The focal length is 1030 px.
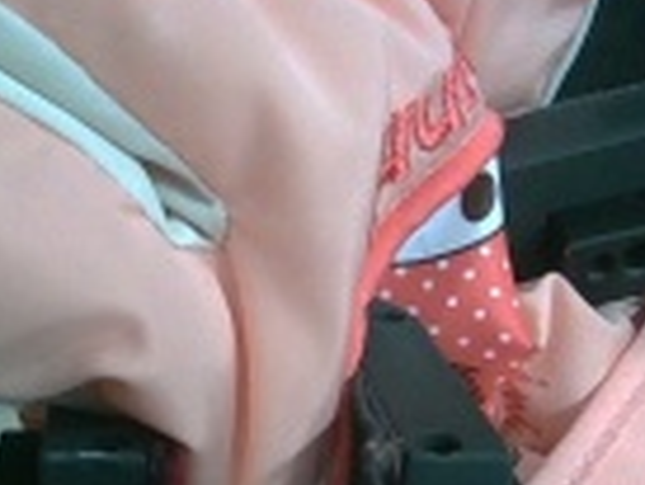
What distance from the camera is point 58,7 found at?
74 mm

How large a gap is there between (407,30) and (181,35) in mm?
23

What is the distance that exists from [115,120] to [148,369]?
0.77 inches

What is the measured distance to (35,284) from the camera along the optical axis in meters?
0.074

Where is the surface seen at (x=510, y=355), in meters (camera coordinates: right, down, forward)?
(0.018, 0.011, 0.106)

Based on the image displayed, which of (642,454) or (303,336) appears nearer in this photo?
(303,336)

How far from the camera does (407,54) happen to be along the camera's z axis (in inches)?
3.65

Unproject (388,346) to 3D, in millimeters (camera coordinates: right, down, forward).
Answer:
(6, 9, 94)

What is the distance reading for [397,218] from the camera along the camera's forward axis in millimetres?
95

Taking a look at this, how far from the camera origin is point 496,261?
0.325ft

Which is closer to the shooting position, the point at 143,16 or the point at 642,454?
the point at 143,16

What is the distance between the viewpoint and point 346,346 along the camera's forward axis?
0.089 metres

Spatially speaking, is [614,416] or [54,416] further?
[614,416]

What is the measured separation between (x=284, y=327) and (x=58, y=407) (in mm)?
20

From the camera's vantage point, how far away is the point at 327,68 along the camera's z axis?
8.6cm

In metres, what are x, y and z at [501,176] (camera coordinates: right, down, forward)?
(0.016, -0.006, 0.097)

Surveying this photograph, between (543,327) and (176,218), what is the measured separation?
0.153 feet

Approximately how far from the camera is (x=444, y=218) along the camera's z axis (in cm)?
9.7

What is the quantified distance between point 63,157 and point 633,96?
0.060 m

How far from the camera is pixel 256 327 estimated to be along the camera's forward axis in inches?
3.33
